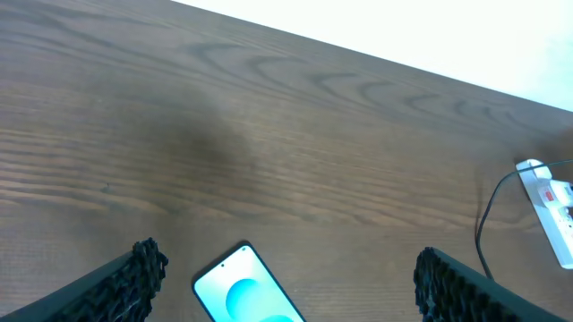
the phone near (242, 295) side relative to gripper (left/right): left
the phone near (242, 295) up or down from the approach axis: down
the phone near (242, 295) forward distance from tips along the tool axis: 14.0 centimetres
